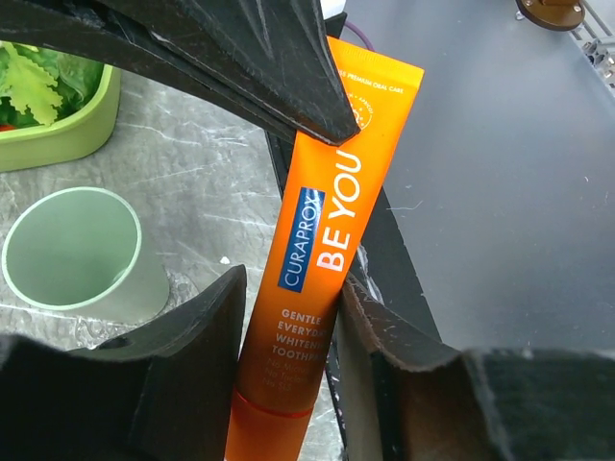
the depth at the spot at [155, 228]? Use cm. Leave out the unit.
39.6
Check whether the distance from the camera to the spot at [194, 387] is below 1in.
Nope.
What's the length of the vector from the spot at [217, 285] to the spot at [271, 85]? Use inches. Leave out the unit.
2.5
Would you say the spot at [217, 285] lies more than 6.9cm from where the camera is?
Yep.
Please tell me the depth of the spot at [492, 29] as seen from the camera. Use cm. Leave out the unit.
56.4
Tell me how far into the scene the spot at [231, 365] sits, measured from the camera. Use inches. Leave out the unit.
4.4
